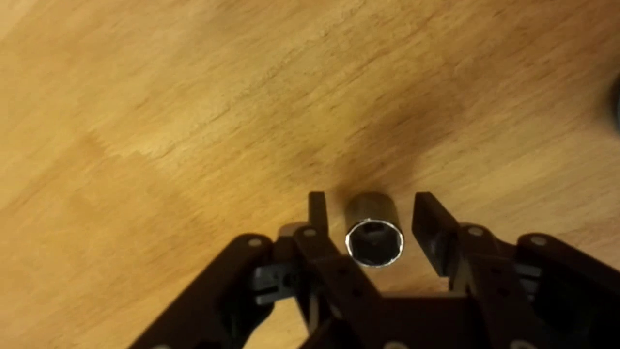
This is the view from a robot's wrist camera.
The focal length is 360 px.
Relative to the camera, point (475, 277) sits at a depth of 9.6 cm.
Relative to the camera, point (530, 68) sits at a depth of 15.1 cm.
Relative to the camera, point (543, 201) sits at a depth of 17.4 cm.
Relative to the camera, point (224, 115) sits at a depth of 17.4 cm.
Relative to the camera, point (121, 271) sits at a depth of 22.2 cm.
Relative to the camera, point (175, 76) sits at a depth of 16.9 cm.
